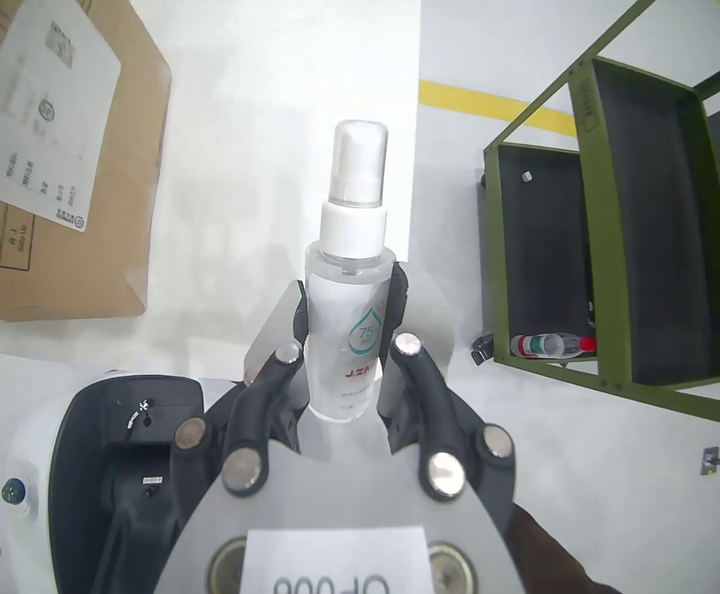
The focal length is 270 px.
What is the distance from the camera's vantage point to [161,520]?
51.8 centimetres

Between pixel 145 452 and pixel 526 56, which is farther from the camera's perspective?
pixel 526 56

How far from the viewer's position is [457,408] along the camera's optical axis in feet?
0.243

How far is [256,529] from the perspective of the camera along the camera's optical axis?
1.90 inches

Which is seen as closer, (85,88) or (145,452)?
(85,88)

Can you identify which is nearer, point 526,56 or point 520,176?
point 520,176

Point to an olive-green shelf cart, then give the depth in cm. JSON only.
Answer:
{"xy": [617, 224], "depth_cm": 45.3}

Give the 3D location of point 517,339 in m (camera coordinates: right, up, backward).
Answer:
(0.507, -0.145, -0.774)

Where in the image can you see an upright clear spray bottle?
[352,224]

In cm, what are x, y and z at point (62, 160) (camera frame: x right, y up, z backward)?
(-16.6, 7.7, -14.6)

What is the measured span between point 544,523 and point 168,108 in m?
1.433

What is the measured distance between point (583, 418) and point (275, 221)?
1266 mm

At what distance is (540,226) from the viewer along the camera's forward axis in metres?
0.827

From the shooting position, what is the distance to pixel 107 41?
16.5 cm

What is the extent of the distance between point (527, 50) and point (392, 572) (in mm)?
1655

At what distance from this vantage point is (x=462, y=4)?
1029 millimetres

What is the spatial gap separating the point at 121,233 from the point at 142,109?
0.356 feet

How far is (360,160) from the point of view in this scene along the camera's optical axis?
0.314 feet

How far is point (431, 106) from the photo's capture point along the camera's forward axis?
0.956 metres
